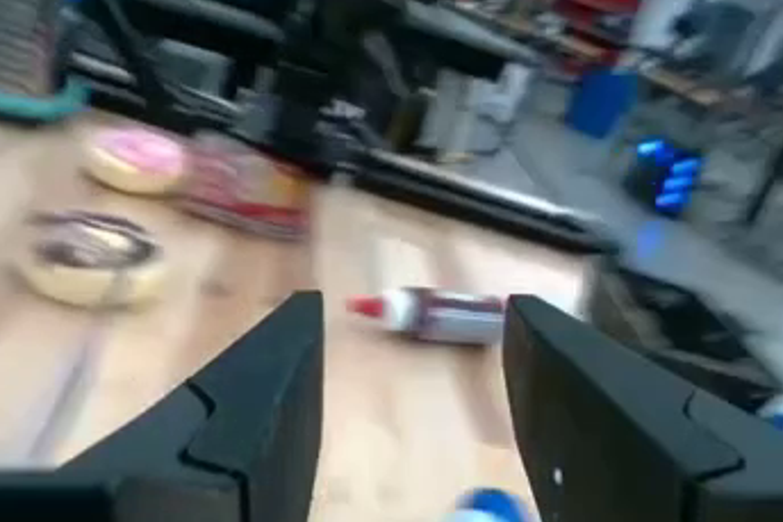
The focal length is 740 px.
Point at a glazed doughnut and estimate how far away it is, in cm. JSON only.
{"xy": [89, 263], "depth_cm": 41.0}
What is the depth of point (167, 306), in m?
0.448
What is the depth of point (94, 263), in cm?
41.2
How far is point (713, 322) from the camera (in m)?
0.626
